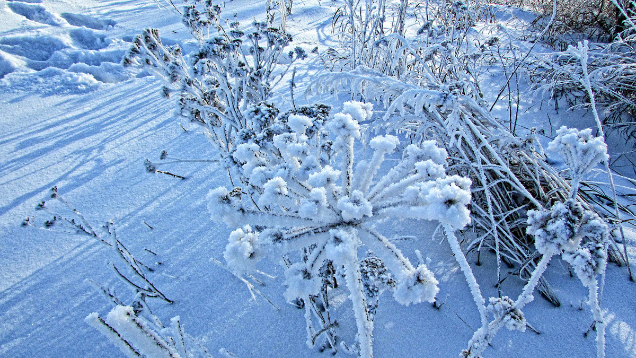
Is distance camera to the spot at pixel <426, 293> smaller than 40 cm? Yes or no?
Yes
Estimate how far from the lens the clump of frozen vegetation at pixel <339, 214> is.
34 cm
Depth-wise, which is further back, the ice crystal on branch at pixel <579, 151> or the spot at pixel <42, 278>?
The spot at pixel <42, 278>
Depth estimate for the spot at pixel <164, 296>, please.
48 cm
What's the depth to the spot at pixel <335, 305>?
47 cm
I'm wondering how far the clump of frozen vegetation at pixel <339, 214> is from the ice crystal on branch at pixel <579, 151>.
21 cm
